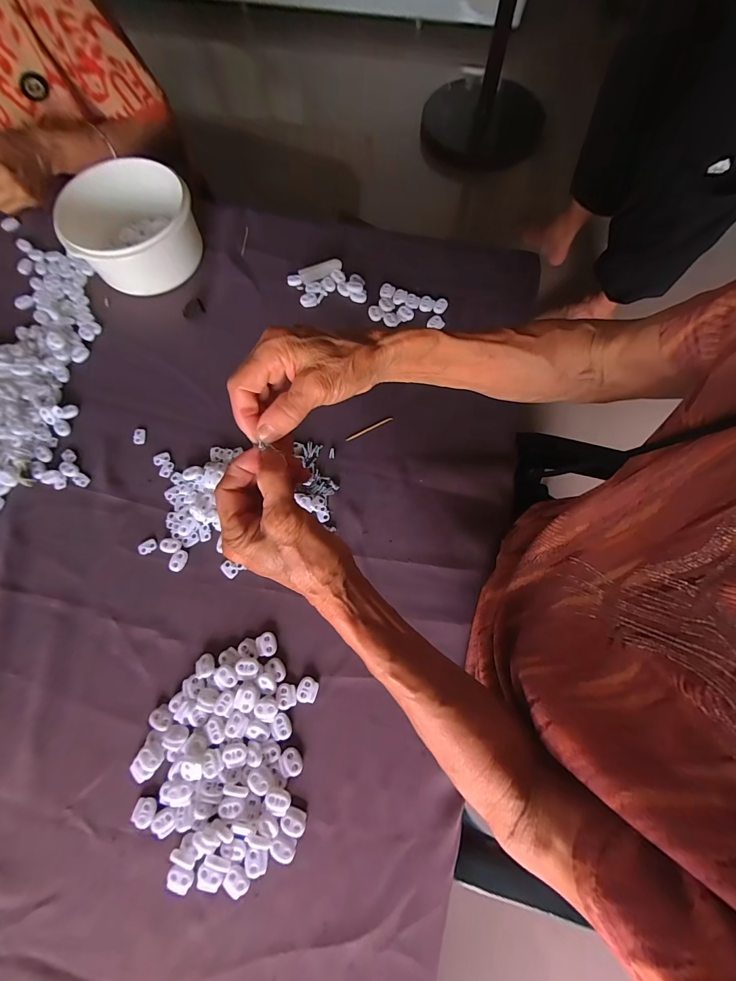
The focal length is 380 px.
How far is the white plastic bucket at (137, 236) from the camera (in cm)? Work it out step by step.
Endpoints: (54, 227), (198, 228)
Actual size ≈ 18.9 cm
Size in the image = √((198 - 54)² + (228 - 227)²) = 144 px
Distance from the camera = focal length · actual size / size in the image = 380 · 18.9 / 144 = 49.9 cm
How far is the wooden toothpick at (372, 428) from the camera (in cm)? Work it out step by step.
Endpoints: (345, 440), (392, 417)
Actual size ≈ 6.2 cm
Size in the image = √((392 - 345)² + (440 - 417)²) = 52 px
Distance from the camera = focal length · actual size / size in the image = 380 · 6.2 / 52 = 45.3 cm
